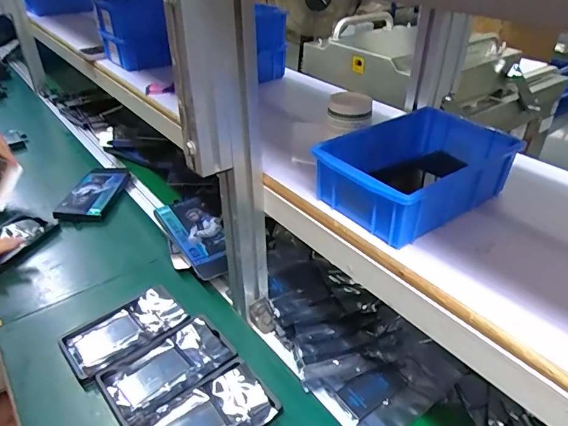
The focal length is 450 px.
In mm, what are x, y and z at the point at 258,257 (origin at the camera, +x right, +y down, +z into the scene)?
(-34, 60, 602)

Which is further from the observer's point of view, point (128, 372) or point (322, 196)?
point (128, 372)

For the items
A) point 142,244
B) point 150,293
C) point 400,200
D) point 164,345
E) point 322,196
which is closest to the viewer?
point 400,200

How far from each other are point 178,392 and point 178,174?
417mm

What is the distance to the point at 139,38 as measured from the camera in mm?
860

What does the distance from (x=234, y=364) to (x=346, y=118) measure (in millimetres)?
338

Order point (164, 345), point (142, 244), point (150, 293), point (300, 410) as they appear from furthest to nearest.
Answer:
1. point (142, 244)
2. point (150, 293)
3. point (164, 345)
4. point (300, 410)

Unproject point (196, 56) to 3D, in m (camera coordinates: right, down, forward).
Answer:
(-0.082, -0.147, 0.420)

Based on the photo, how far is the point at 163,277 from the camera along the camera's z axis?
0.710m

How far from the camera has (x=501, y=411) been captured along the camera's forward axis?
52.8 cm

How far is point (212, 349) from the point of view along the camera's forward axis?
1.934ft

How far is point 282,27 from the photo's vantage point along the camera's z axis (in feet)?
2.585

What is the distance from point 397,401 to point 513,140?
32.6 centimetres

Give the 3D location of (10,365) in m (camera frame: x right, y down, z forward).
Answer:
(-0.364, 0.203, 0.593)

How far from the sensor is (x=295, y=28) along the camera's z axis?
184.7cm

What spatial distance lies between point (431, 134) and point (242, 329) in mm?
375

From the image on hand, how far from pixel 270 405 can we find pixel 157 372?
0.155 m

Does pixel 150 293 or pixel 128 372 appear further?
pixel 150 293

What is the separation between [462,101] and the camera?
134.0 centimetres

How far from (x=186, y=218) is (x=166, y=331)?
8.53 inches

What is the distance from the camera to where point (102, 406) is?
0.539 m

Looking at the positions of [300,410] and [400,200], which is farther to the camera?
[300,410]

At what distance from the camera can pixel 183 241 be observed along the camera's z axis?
72.4 cm
